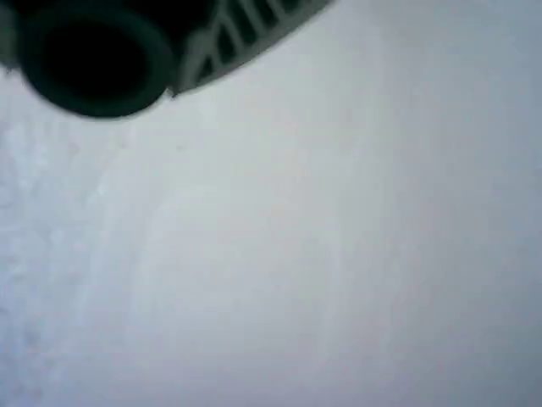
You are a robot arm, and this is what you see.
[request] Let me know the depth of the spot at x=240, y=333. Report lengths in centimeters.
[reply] 27.6cm
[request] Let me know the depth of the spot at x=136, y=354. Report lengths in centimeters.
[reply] 28.5cm
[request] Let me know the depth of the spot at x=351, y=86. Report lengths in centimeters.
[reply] 22.8cm
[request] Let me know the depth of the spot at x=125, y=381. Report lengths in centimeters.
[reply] 29.2cm
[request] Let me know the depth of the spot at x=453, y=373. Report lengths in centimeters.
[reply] 27.5cm
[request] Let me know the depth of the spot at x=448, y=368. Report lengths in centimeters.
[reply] 27.4cm
